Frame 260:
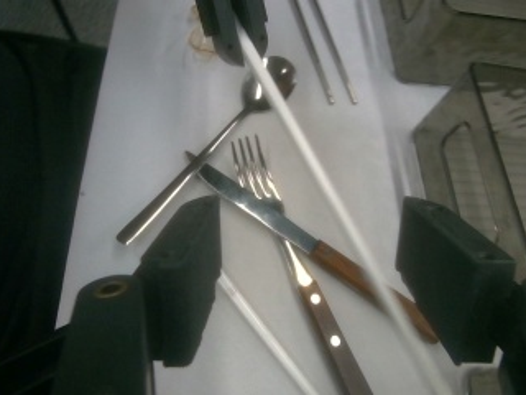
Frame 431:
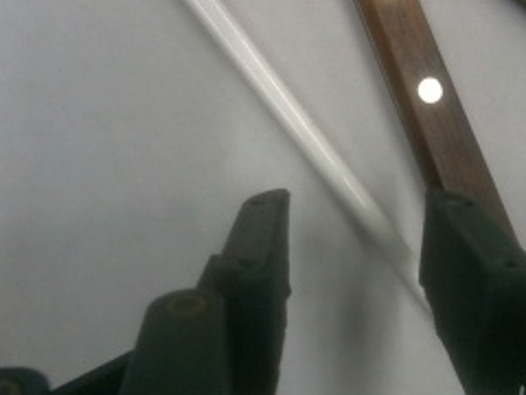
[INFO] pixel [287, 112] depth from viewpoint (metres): 0.12
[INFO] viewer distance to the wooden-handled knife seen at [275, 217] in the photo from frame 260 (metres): 0.24
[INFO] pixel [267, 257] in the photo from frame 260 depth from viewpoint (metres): 0.23
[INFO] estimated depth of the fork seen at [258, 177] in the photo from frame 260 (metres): 0.25
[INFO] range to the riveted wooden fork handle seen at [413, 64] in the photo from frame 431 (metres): 0.11
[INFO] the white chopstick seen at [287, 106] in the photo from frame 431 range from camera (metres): 0.12
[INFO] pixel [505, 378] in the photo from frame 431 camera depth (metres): 0.07
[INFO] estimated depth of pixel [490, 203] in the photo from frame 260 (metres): 0.20
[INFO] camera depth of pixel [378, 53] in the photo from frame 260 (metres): 0.32
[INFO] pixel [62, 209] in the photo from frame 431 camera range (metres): 0.12
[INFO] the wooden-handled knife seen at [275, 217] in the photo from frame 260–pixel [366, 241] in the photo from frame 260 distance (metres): 0.07
